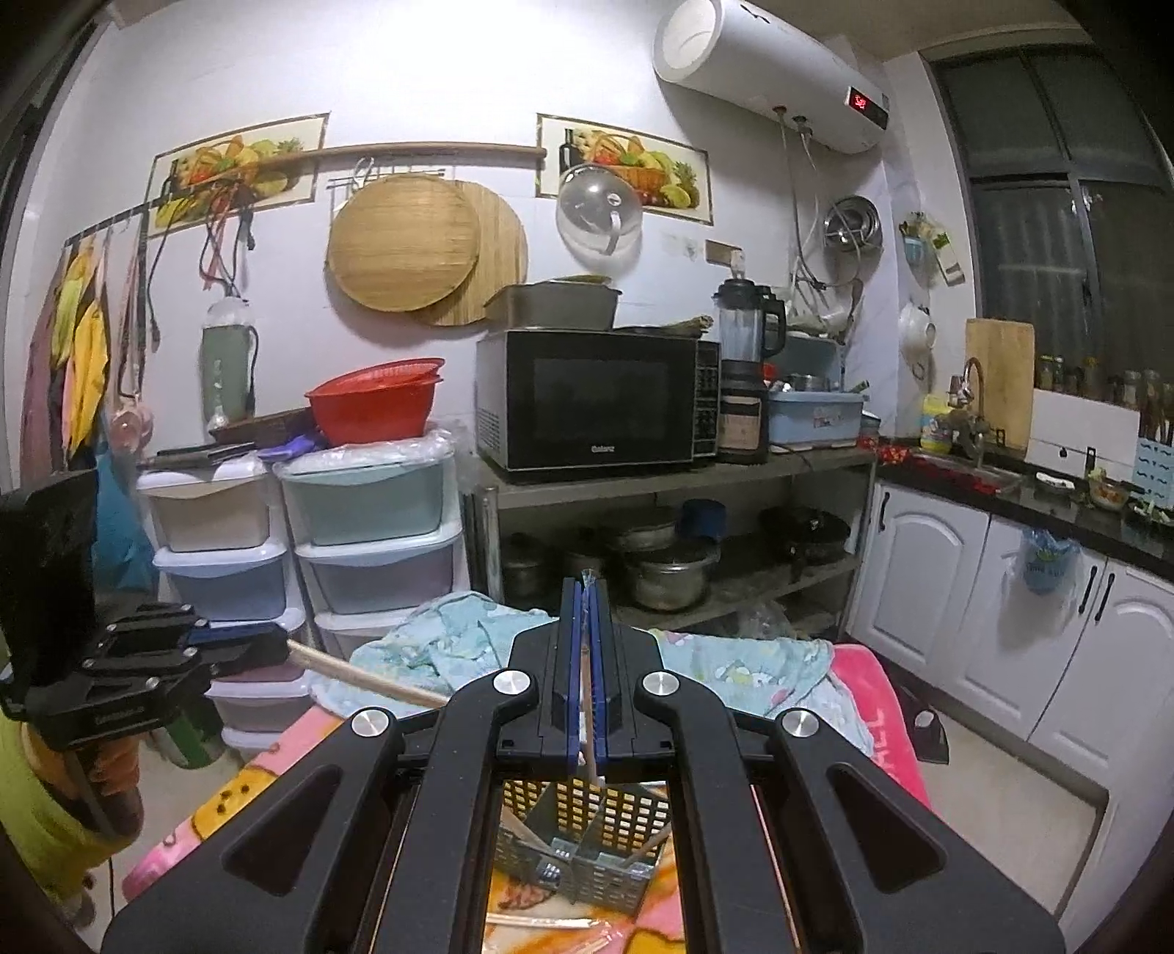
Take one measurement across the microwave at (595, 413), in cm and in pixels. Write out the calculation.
Physical span: about 26.3 cm
Opposite edges: (594, 469), (598, 331)
Span in pixels = sqrt((598 - 594)^2 + (469 - 331)^2) = 138 px
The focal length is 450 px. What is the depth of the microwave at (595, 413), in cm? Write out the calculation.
Distance from the camera = focal length * physical span / span in pixels = 450 * 26.3 / 138 = 85.8 cm
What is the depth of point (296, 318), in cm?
89.3
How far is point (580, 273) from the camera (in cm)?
113.3
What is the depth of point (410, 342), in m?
1.015
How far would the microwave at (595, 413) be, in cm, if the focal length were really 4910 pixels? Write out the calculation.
Distance from the camera = focal length * physical span / span in pixels = 4910 * 26.3 / 138 = 935.7 cm
